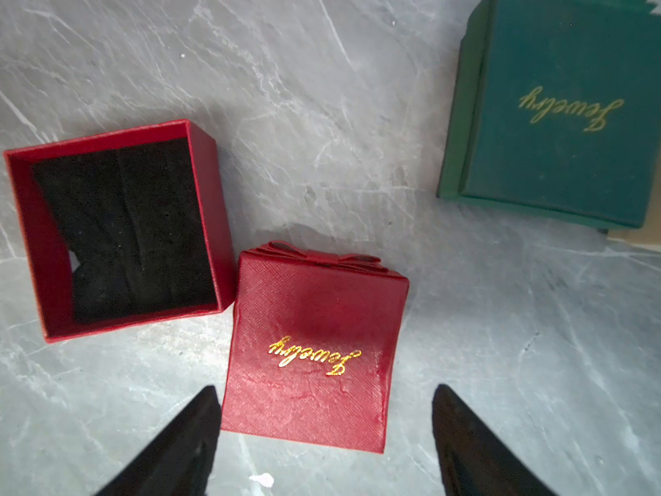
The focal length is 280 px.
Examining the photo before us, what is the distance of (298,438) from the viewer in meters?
0.141

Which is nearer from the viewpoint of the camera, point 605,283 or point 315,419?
point 315,419

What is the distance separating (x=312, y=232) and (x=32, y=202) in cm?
13.2

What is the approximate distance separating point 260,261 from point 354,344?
6.0cm

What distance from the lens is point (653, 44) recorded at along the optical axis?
11.8 cm

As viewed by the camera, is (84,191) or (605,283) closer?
(84,191)

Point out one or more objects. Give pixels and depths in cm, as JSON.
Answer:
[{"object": "red box", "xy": [212, 206], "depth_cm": 13.4}]

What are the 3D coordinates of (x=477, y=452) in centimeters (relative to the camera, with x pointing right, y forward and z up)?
(3.6, 7.0, -4.7)

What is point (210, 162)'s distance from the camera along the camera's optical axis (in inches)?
5.51

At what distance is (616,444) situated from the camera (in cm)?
16.8

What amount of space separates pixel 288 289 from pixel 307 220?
39 mm

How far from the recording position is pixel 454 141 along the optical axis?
131mm

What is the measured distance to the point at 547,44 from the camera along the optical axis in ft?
0.384

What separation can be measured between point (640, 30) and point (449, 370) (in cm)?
17.0

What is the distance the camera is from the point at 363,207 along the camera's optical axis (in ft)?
0.510

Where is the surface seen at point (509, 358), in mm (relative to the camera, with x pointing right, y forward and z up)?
(103, 163, -59)

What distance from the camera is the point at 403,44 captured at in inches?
5.91

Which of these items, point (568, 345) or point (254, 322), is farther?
point (568, 345)
